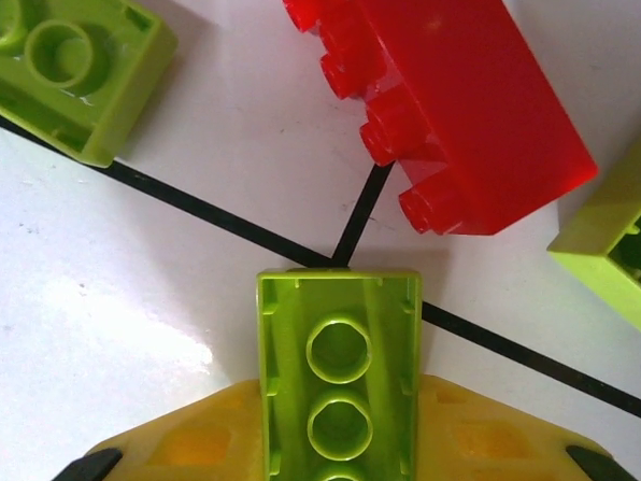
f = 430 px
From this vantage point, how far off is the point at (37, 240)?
From the lens, the point at (37, 240) is about 0.097m away.
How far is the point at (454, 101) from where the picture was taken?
Measured from the camera, the point at (454, 101) is 0.063m away.
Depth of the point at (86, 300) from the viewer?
The depth of the point at (86, 300) is 0.097m.
